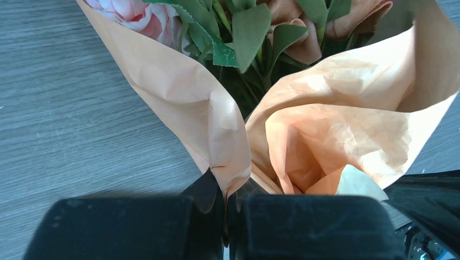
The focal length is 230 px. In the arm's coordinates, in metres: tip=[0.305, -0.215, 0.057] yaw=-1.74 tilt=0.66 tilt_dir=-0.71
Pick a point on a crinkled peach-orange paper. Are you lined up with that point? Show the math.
Crinkled peach-orange paper: at (344, 120)
Spot straight below the gripper: (206, 138)
Error right in the picture ≈ 0.054 m
Error up in the picture ≈ 0.030 m
Picture right, in the arm's axes = (cos(yaw), sin(yaw)) = (cos(-1.74), sin(-1.74)) = (-0.168, -0.986)
Picture up, in the arm's axes = (-sin(yaw), cos(yaw)) = (0.986, -0.168)
Move = error right × picture right + error up × picture up = 0.054 × (-0.168, -0.986) + 0.030 × (0.986, -0.168) = (0.021, -0.058) m
Goal = tip + move = (0.305, -0.215) + (0.021, -0.058) = (0.326, -0.273) m
Length of the move = √(0.021² + (-0.058)²) = 0.062 m
Lined up (within 0.02 m)? 0.062 ≥ 0.02, so no
